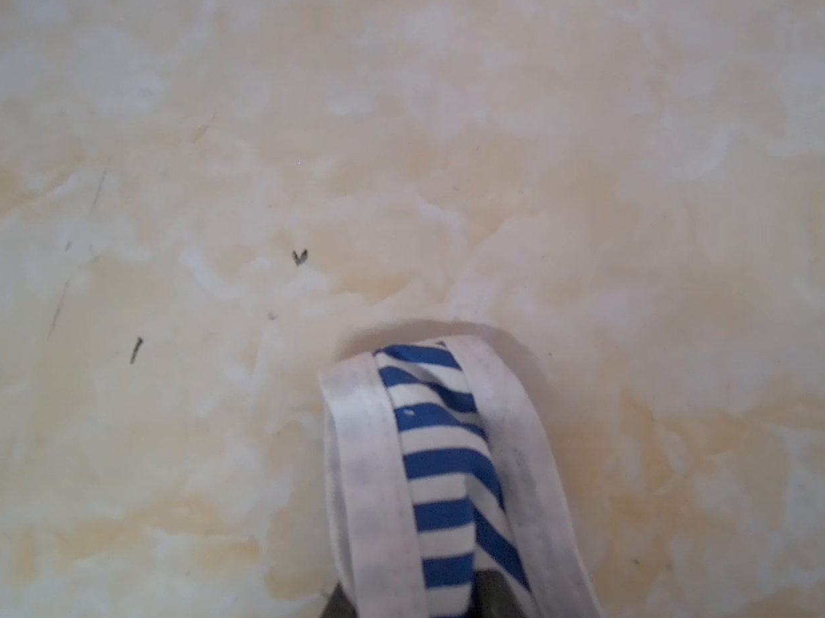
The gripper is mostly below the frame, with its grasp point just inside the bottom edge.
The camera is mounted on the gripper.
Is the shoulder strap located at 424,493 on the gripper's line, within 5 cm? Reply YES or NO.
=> YES.
